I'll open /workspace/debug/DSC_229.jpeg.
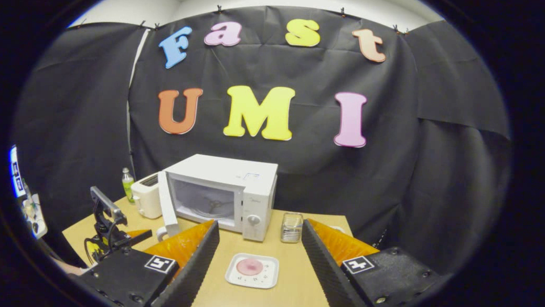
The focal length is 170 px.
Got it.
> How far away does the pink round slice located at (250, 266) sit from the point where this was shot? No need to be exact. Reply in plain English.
41cm or so.
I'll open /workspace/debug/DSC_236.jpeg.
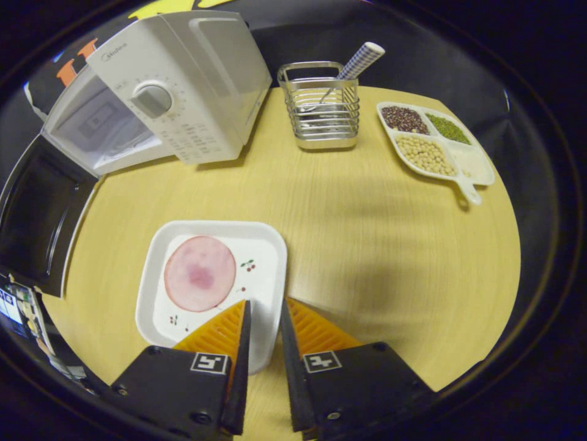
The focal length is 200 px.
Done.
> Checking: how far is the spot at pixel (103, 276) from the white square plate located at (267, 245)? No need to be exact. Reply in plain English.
Roughly 26cm in a straight line.
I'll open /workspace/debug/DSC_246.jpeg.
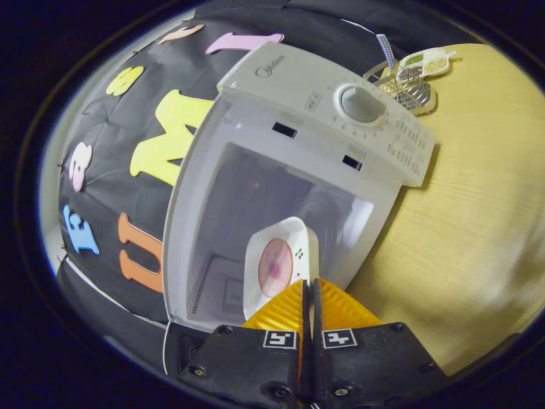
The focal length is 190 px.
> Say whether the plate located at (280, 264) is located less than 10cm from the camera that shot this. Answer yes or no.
no
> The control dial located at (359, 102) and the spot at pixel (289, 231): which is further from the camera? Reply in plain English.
Looks like the spot at pixel (289, 231).
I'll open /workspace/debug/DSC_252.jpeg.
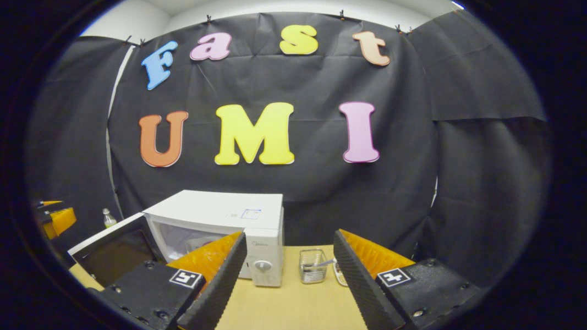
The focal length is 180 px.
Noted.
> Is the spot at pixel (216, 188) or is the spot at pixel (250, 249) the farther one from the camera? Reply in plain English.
The farther one is the spot at pixel (216, 188).
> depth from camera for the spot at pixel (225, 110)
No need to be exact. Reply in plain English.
The camera is 71cm from the spot at pixel (225, 110).
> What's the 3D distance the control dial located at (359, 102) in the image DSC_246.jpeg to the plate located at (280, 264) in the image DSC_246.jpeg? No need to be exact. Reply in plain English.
Estimated: 20cm.
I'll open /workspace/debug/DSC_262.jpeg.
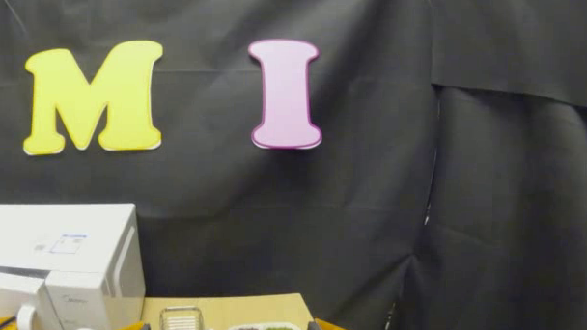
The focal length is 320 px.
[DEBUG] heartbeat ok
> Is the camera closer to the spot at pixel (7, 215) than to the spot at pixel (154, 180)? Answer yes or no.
yes
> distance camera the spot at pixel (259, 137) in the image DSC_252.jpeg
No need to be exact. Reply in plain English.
72cm.
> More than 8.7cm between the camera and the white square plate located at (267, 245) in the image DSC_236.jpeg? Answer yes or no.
yes
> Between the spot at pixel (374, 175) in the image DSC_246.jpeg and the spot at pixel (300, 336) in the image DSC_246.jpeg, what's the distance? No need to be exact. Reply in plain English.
About 18cm, straight-line.
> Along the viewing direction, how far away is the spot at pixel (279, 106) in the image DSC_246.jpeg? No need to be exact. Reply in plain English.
Maybe 12cm.
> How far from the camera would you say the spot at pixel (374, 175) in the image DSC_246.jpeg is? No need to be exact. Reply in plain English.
The camera is 17cm from the spot at pixel (374, 175) in the image DSC_246.jpeg.
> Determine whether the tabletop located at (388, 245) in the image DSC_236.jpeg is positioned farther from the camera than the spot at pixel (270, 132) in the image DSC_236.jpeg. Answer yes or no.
no
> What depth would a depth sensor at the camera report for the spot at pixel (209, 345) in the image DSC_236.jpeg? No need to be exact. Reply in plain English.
About 7cm from the camera.
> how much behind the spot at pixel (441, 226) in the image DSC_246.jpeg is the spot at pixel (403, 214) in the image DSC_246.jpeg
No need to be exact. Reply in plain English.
Depth difference is 6cm.
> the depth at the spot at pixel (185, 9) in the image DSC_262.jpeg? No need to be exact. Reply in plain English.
About 61cm.
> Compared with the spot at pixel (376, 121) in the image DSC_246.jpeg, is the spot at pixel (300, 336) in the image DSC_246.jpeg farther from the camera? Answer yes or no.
no
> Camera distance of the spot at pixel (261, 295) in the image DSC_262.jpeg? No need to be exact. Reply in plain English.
The spot at pixel (261, 295) in the image DSC_262.jpeg sits about 73cm away.
